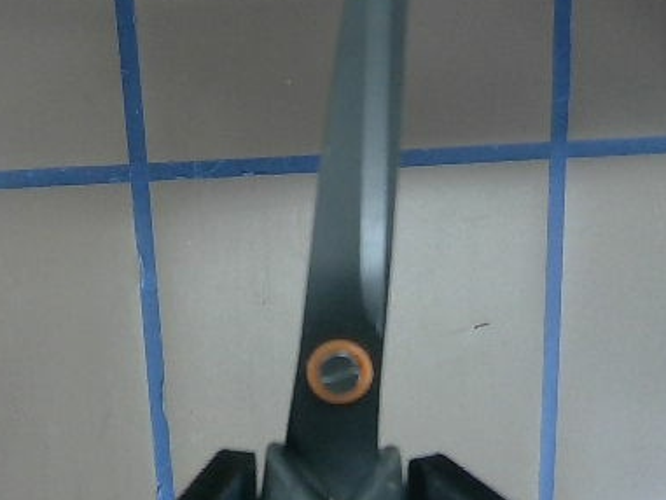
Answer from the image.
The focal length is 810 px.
closer: the spot at pixel 338,443 or the spot at pixel 574,226	The spot at pixel 338,443.
closer: the spot at pixel 455,373 or the spot at pixel 353,83	The spot at pixel 353,83.
closer: the spot at pixel 317,341 or the spot at pixel 163,430	The spot at pixel 317,341.
